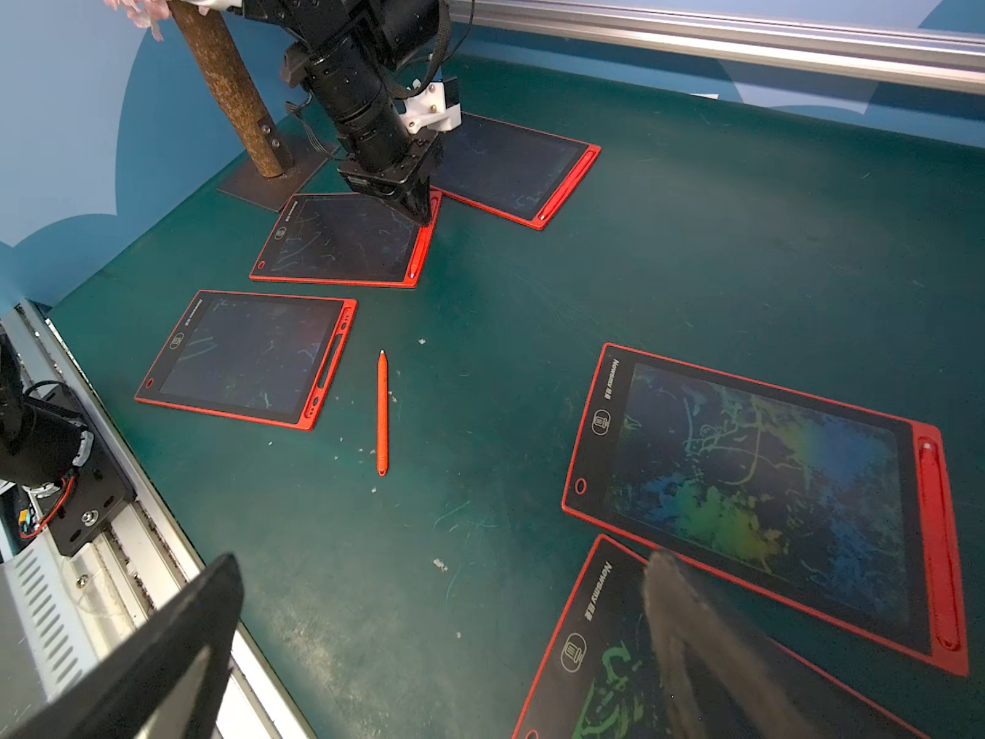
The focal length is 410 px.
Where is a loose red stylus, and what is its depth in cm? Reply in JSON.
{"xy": [383, 413], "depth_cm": 38.5}
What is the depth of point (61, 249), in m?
0.574
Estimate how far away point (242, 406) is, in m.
0.422
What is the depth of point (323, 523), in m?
0.348
